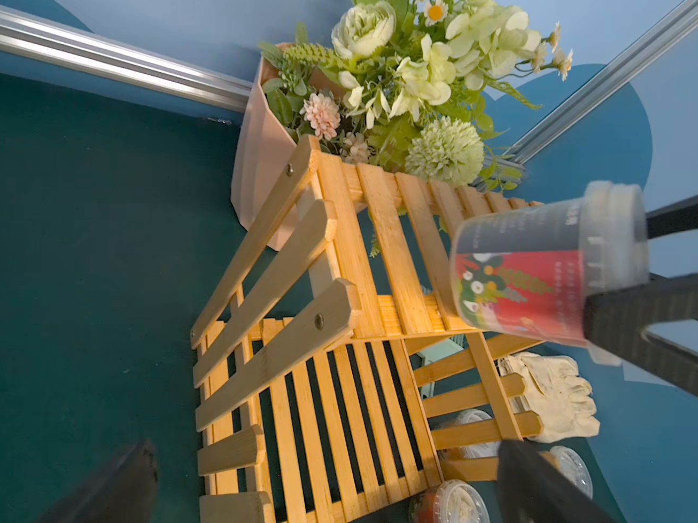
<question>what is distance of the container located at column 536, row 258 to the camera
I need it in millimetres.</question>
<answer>Estimated at 151mm.</answer>
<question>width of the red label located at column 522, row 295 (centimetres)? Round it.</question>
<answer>Close to 4cm.</answer>
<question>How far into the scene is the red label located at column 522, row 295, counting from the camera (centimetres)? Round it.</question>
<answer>About 16cm.</answer>
